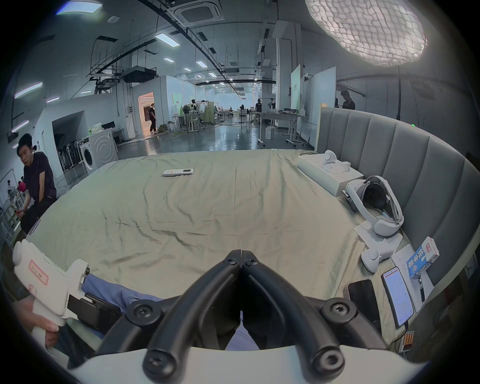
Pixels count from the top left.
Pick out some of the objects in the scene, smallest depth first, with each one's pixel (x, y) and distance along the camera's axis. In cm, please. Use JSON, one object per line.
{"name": "white VR controller", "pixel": [331, 164], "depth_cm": 52.2}
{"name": "white box", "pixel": [311, 165], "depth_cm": 58.9}
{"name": "white remote control", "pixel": [174, 172], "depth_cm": 65.5}

